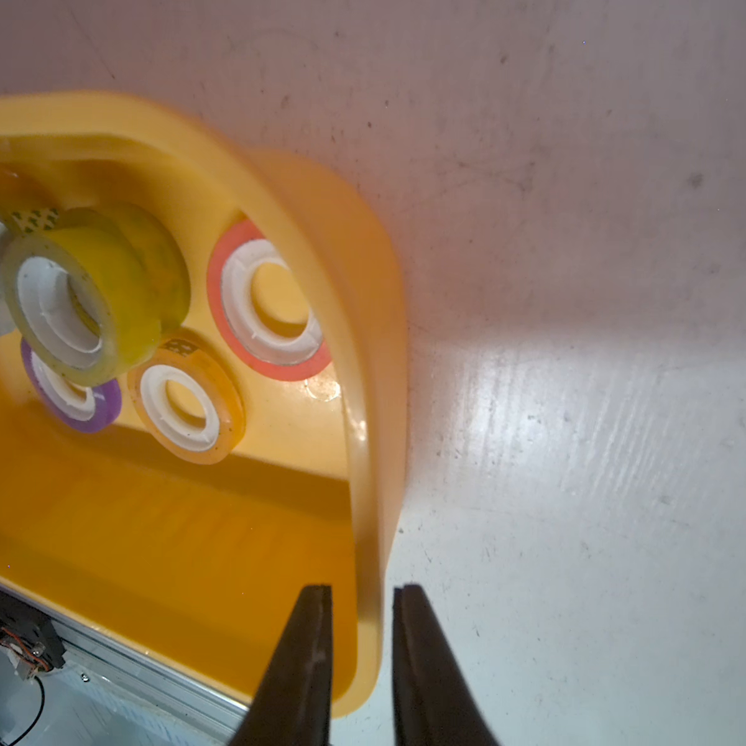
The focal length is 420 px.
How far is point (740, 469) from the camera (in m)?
0.118
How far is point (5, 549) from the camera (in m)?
0.195
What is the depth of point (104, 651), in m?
0.368
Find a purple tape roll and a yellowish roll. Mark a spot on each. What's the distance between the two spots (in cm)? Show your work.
Purple tape roll: at (89, 410), depth ≈ 21.1 cm
Yellowish roll: at (69, 270), depth ≈ 14.0 cm
Offset across the image ≈ 6.5 cm
Depth offset = 21.1 - 14.0 = 7.1 cm
Total distance = √(offset across the image² + depth offset²) = √(6.5² + 7.1²) = 9.6 cm
